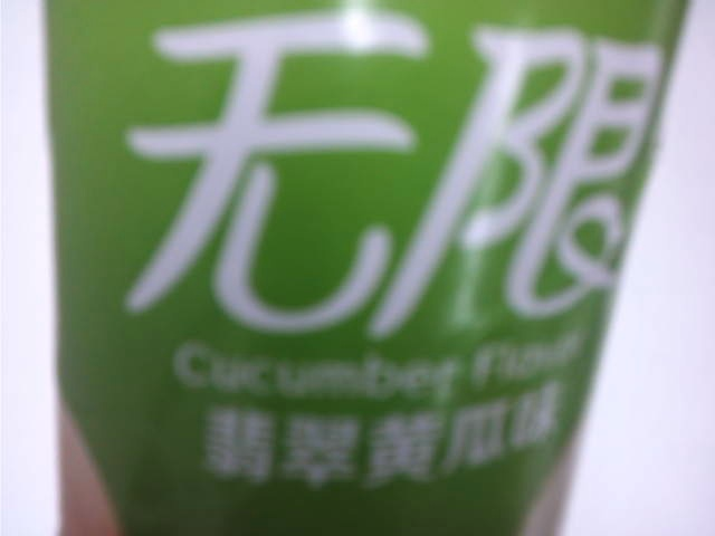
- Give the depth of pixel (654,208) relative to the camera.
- 223 mm.
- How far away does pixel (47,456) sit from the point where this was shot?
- 251 mm.
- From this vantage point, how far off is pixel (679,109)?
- 221 mm.
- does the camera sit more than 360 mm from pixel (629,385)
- No.
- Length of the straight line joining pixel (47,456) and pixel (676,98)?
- 338 mm.
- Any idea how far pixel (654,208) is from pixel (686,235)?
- 18 mm.
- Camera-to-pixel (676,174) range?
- 222 mm.
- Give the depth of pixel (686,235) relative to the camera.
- 221 mm.
